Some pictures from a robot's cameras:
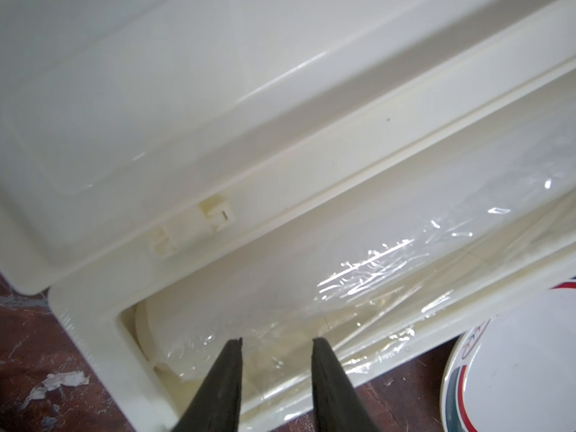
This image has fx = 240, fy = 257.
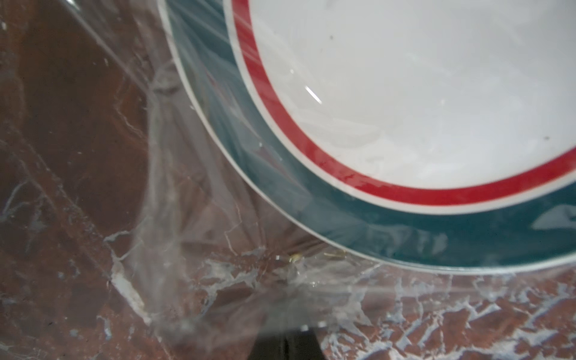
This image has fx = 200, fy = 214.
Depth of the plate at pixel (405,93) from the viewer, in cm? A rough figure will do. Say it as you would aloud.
seven centimetres
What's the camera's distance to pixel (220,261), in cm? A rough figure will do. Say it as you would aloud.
ten centimetres
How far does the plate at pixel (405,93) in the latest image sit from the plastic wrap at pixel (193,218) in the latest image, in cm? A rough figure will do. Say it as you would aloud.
ten centimetres
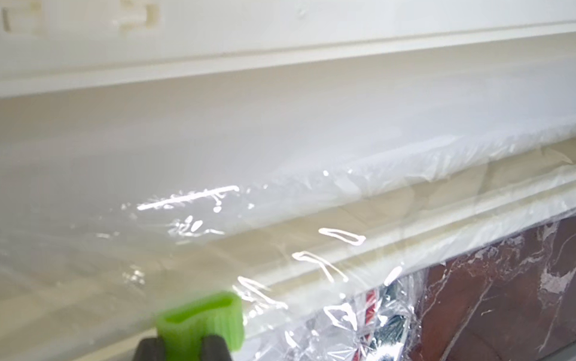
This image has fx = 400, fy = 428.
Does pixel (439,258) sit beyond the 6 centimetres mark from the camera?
yes
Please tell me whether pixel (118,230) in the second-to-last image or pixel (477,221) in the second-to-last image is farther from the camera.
pixel (118,230) in the second-to-last image
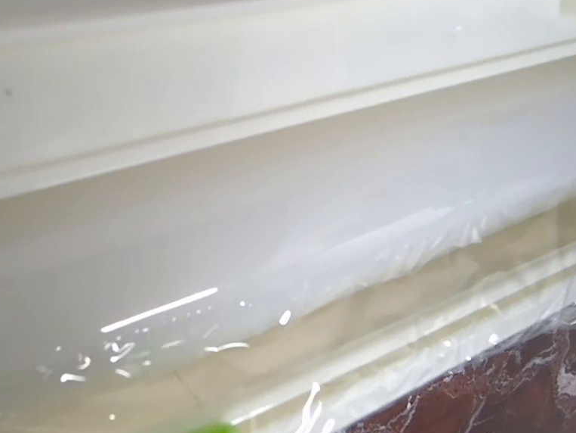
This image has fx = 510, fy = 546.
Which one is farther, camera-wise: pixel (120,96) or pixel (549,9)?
pixel (549,9)
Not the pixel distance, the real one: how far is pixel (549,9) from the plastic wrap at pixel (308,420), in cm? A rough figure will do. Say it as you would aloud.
ten centimetres
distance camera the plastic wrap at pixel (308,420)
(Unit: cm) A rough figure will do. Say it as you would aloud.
twelve centimetres
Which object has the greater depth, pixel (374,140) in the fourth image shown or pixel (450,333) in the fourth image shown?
pixel (450,333) in the fourth image shown
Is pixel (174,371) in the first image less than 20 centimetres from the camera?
yes
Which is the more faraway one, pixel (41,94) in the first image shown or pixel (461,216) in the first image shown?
pixel (461,216) in the first image shown
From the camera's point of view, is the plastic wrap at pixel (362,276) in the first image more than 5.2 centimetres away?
yes
